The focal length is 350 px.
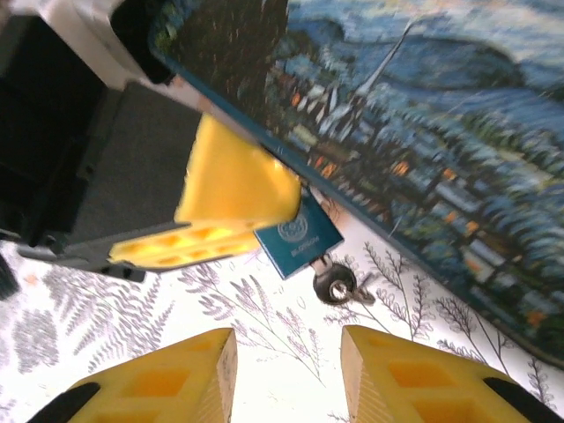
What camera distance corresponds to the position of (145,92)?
110mm

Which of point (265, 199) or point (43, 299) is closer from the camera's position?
point (265, 199)

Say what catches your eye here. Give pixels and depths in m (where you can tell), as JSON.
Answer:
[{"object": "key", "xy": [336, 285]}, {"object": "padlock", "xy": [300, 236], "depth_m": 0.117}, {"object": "Starry-Night box", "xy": [423, 132], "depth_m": 0.084}]

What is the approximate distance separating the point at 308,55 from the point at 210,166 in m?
0.04

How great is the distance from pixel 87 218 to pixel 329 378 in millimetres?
123

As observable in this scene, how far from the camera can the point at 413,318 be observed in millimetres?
146

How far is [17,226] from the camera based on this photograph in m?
0.10

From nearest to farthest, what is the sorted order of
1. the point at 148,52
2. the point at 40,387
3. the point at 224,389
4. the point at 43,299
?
the point at 224,389 < the point at 148,52 < the point at 40,387 < the point at 43,299

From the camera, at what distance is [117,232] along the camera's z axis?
0.10 meters

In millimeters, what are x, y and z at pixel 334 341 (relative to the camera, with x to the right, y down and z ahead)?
(23, 61, 160)

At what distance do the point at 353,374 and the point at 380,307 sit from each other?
0.08 meters

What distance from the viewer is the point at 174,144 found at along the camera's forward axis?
0.10 meters

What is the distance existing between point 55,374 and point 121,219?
0.24 m

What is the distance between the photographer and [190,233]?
0.11 m

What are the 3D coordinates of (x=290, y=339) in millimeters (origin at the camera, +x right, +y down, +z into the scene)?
(3, 64, 171)

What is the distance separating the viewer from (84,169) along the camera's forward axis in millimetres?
110

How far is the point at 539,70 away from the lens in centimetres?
7.8
